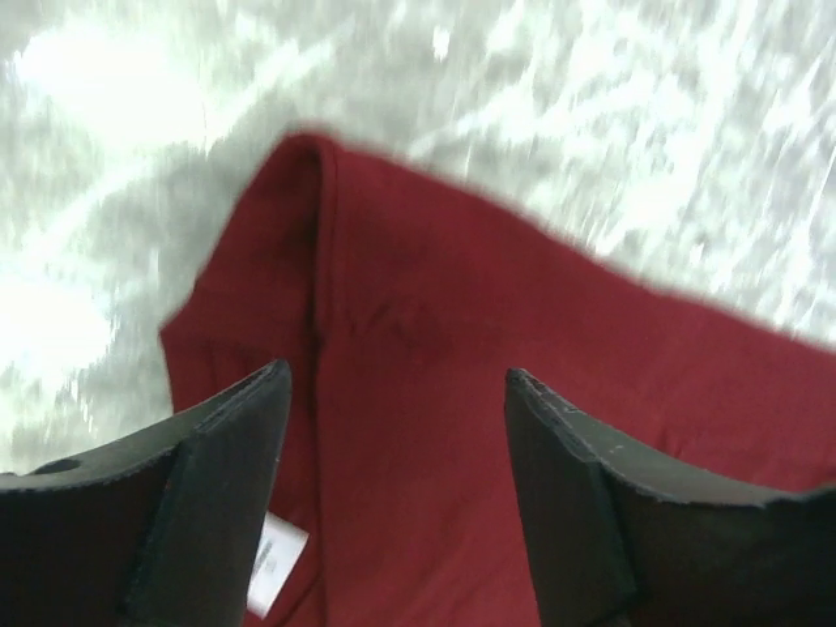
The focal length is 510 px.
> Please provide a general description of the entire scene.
A dark red fabric item with visible folds lies on a pale grey surface with whitish streaks and bright reflections. Two black gripper fingers extend into view from the lower left and lower right. A small white label is visible on the fabric near the left finger.
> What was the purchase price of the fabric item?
The price of the fabric item cannot be determined from the photo.
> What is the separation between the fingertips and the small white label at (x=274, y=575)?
0.110 m
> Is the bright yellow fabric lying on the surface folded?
The fabric is dark red, not yellow.
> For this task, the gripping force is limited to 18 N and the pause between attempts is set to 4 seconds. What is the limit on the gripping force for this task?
18 N.
